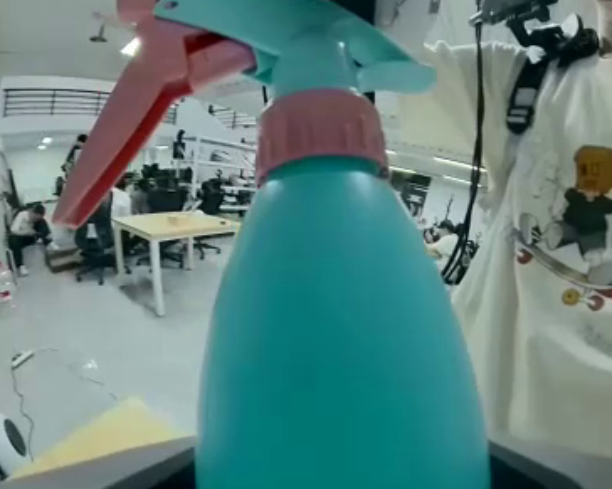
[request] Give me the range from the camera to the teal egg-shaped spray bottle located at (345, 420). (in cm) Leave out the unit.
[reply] 4.3
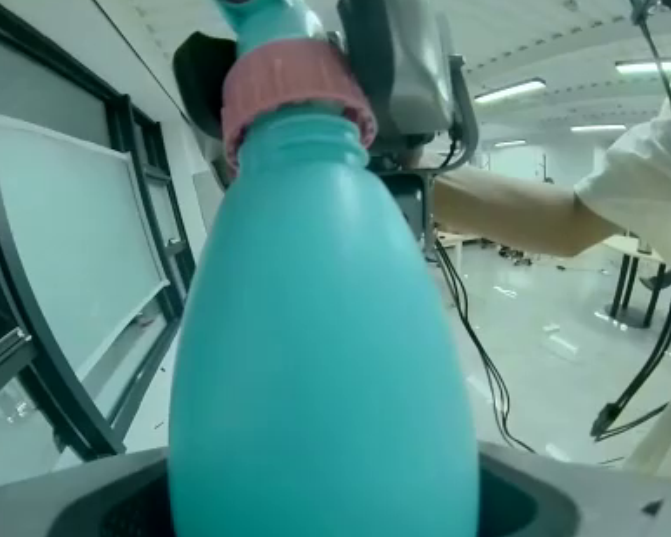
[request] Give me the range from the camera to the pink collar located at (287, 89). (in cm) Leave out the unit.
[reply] 7.4
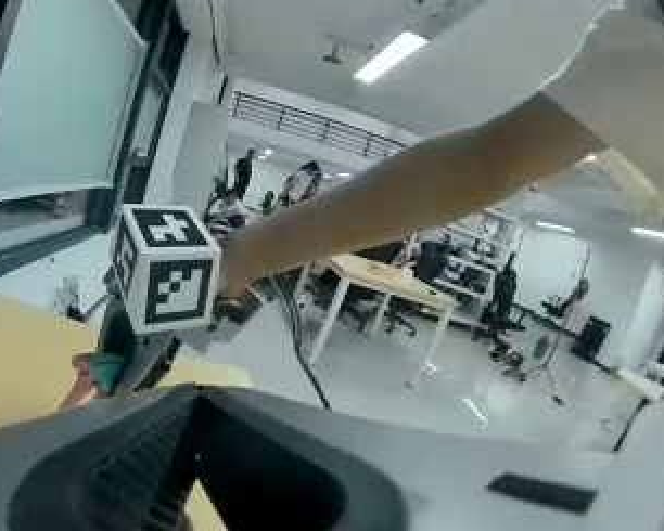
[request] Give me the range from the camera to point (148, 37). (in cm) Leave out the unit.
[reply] 194.8
